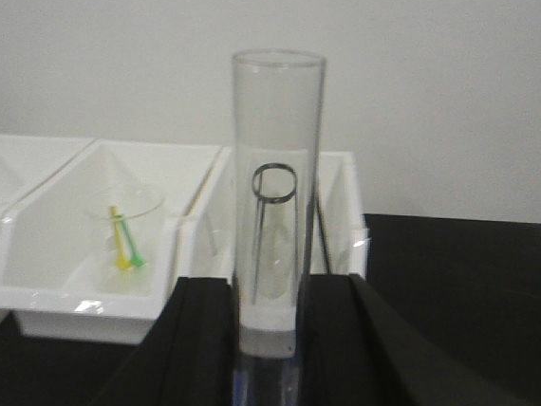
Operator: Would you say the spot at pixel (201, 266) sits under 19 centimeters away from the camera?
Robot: Nope.
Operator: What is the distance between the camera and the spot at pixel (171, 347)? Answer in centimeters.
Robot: 8 centimeters.
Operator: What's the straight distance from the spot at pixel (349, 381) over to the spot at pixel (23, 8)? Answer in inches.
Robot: 26 inches.
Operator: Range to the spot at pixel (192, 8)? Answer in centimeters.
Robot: 55 centimeters.
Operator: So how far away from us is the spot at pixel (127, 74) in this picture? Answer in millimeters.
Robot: 597 millimeters.
